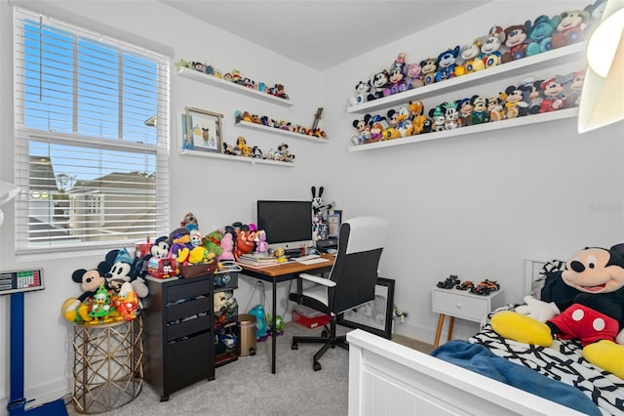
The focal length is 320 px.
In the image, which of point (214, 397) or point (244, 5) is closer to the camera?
point (214, 397)

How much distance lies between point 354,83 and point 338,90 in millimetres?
204

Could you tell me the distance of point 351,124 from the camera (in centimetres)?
328

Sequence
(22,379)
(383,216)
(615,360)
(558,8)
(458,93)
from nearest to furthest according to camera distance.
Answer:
(615,360), (22,379), (558,8), (458,93), (383,216)

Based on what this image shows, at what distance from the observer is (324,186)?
11.6 ft

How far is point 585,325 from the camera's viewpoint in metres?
1.49

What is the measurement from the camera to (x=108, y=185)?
2.11 meters

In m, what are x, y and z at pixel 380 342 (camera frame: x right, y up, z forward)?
(0.21, -0.40, 0.96)

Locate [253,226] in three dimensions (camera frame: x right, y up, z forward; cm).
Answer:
(-50, -15, 270)

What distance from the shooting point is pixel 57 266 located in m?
1.87

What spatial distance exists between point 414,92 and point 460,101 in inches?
14.2

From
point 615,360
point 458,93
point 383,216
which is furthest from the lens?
point 383,216

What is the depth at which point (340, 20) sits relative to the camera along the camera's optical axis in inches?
102

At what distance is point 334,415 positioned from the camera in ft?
5.71

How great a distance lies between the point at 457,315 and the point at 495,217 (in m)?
0.78

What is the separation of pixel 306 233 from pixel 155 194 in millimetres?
1274

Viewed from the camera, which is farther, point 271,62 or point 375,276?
point 271,62

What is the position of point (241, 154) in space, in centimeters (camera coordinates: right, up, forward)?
(-62, 46, 277)

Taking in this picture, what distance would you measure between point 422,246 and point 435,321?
0.63 meters

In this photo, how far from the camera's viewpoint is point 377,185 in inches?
121

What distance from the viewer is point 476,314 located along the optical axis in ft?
7.11

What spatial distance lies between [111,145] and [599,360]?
9.27 ft

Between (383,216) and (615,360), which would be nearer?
(615,360)
